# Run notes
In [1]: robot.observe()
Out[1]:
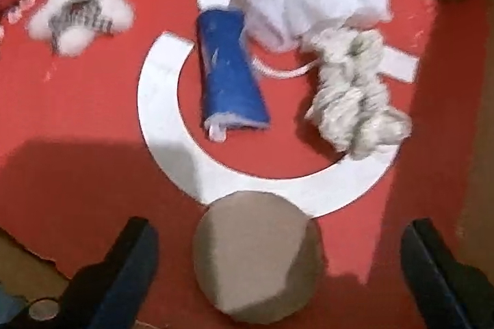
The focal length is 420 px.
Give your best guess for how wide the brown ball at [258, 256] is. About 5.3 cm
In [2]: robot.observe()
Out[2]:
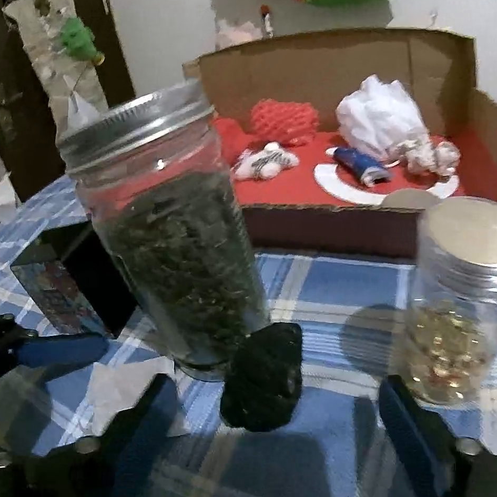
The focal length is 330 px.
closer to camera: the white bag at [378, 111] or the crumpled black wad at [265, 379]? The crumpled black wad
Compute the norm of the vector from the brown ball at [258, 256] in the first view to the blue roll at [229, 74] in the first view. About 8.4 cm
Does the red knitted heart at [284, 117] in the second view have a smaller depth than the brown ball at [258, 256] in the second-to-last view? No
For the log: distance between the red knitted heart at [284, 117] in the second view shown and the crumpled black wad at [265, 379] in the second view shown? About 31.9 cm
